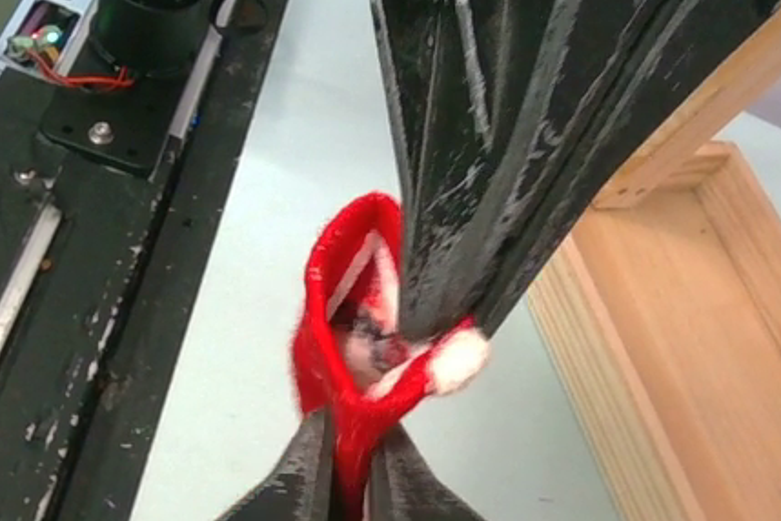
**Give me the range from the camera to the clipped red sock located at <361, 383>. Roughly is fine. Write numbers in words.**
Fourteen centimetres.

